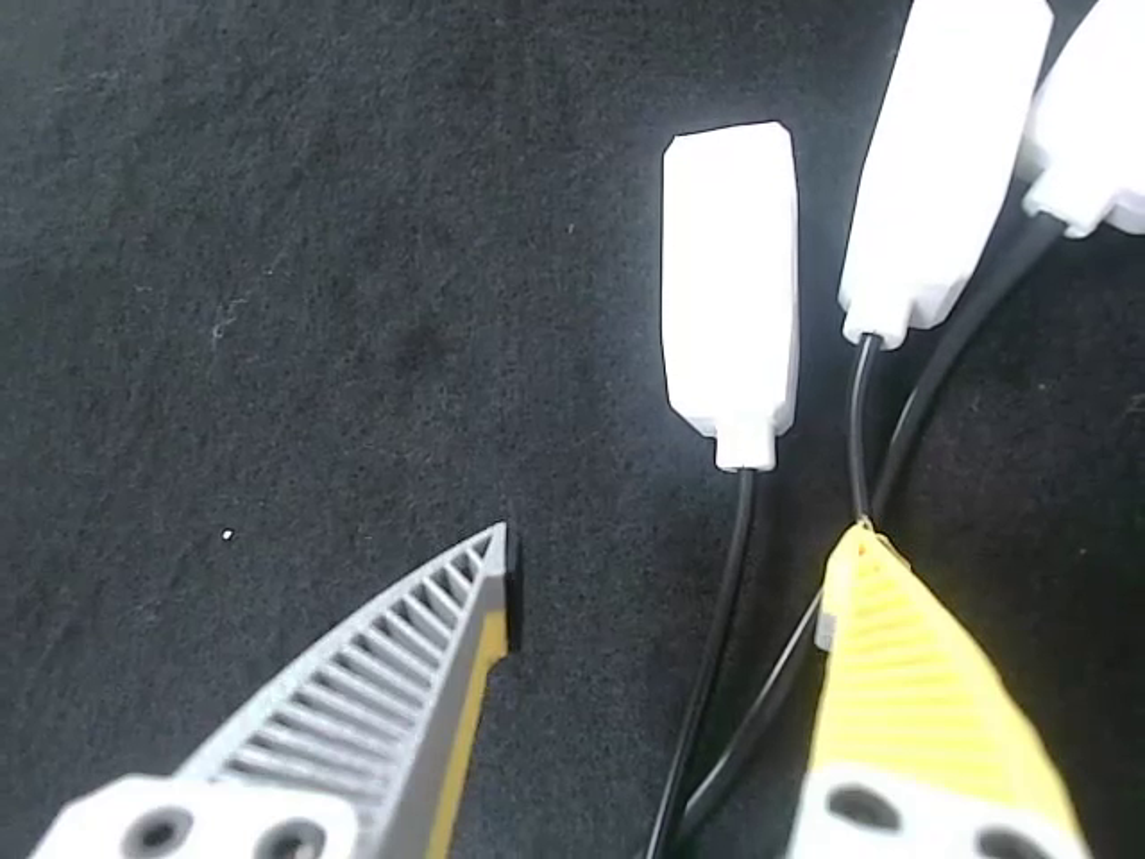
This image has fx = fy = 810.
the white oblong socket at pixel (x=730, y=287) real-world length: 6 cm
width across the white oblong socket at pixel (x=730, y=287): 2 cm
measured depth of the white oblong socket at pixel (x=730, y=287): 14 cm
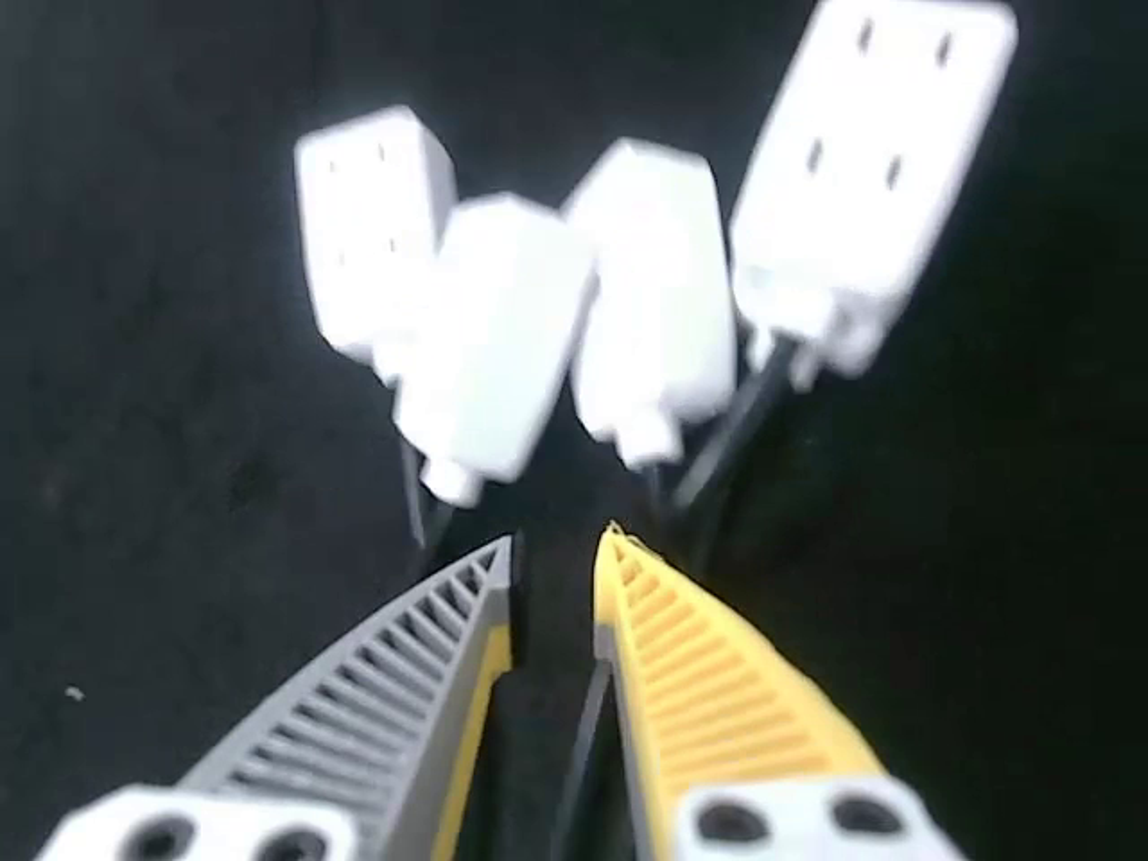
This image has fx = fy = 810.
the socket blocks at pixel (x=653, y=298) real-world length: 6 cm
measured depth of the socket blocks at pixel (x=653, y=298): 14 cm
